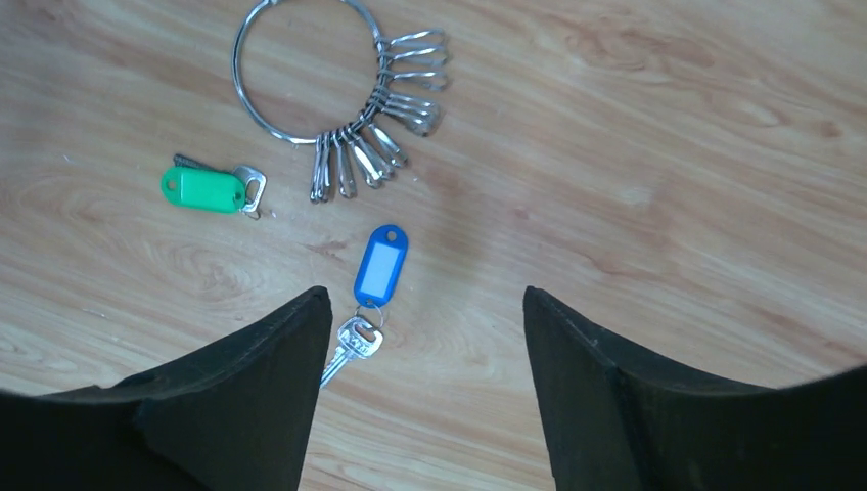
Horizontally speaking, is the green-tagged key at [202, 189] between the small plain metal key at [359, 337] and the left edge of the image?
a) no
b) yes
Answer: b
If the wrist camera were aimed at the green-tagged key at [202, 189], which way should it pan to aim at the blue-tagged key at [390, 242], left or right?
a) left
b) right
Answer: b
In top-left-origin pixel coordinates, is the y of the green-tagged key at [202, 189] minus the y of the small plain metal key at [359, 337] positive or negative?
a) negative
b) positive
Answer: a
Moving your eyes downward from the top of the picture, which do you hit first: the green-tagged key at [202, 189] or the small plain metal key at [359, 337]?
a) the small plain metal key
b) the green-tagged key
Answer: b
